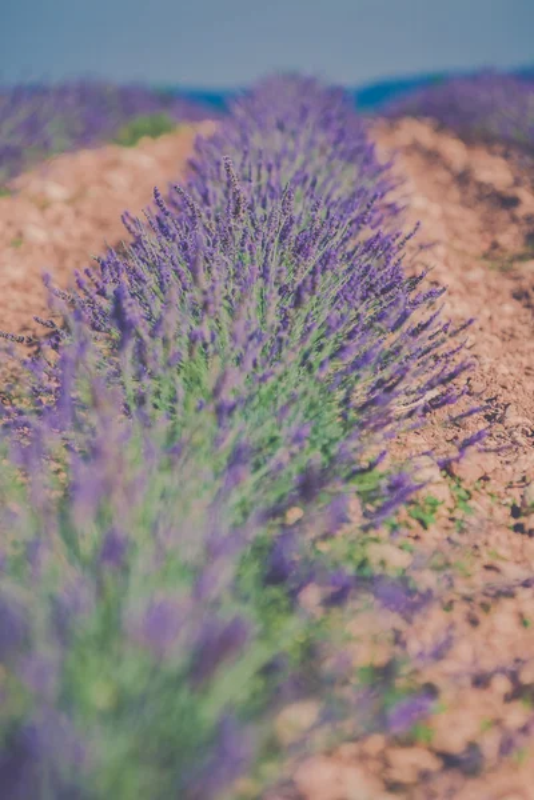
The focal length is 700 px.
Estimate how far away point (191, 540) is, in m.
0.775
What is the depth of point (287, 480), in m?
0.937
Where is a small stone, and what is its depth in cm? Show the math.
Pixel: (297, 722)
Edges: (278, 739), (315, 702)
Apparent span = sqrt((315 - 278)^2 + (739 - 702)^2) = 52 px
True span: about 5.7 cm
Depth = focal length * true span / apparent span = 700 * 5.7 / 52 = 76.7 cm
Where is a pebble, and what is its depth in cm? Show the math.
Pixel: (410, 763)
Edges: (389, 766), (441, 760)
Apparent span = sqrt((441 - 389)^2 + (766 - 760)^2) = 52 px
True span: about 5.8 cm
Depth = focal length * true span / apparent span = 700 * 5.8 / 52 = 78.1 cm
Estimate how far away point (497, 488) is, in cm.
114.5
